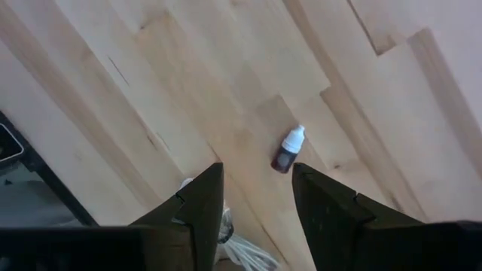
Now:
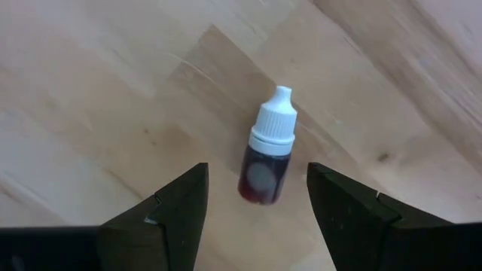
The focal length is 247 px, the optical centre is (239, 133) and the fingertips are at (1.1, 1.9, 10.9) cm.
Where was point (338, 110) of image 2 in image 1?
[321, 140]
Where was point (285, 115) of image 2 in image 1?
[300, 137]
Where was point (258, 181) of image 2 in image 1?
[282, 161]
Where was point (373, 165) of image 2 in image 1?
[332, 170]
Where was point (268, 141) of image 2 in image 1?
[290, 146]
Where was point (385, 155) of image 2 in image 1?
[338, 166]
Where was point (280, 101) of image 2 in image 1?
[299, 131]
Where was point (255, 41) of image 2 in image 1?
[295, 104]
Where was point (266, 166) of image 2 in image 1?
[287, 156]
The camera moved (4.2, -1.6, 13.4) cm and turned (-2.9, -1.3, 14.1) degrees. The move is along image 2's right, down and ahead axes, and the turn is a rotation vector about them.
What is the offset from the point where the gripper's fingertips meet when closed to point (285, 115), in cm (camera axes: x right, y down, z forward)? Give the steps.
Match in image 1: (300, 137)
Lens distortion: small
Corrected for the turn = (300, 137) rotated by (2.9, 1.3, -14.1) degrees = (304, 109)
Shift in x = 304 - 285 = 19 px
Pixels from centre = 304 - 239 = 65 px
Depth = (focal length * move right - pixels from centre * move ahead) / shift = (247 * 4.2 - 65 * 13.4) / 19 = (1037.4 - 871) / 19 = 166.4 / 19 = 8.8 cm
Right of the camera = (x - centre x) * depth / focal length = (285 - 239) * 8.8 / 247 = 1.6 cm
Down from the camera = (y - centre y) * depth / focal length = (115 - 133) * 8.8 / 247 = -0.6 cm
From the fingertips = (right, down, depth) - fingertips = (1.6, -0.6, 8.8) - (1.1, 1.9, 10.9) = (0.5, -2.5, -2.1) cm
Would closing now pinch that exact spot? no
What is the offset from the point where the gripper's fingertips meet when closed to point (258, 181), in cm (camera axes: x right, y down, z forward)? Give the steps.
Match in image 1: (282, 161)
Lens distortion: small
Corrected for the turn = (282, 161) rotated by (2.9, 1.3, -14.1) degrees = (292, 137)
Shift in y = 137 - 181 = -44 px
Pixels from centre = 137 - 133 = 4 px
Depth = (focal length * move down - pixels from centre * move ahead) / shift = (247 * (-1.6) - 4 * 13.4) / (-44) = (-395.2 - 53.6) / (-44) = -448.8 / (-44) = 10.2 cm
Right of the camera = (x - centre x) * depth / focal length = (258 - 239) * 10.2 / 247 = 0.8 cm
Down from the camera = (y - centre y) * depth / focal length = (181 - 133) * 10.2 / 247 = 2.0 cm
From the fingertips = (right, down, depth) - fingertips = (0.8, 2.0, 10.2) - (1.1, 1.9, 10.9) = (-0.3, 0.1, -0.7) cm
Would closing now pinch that exact spot? yes
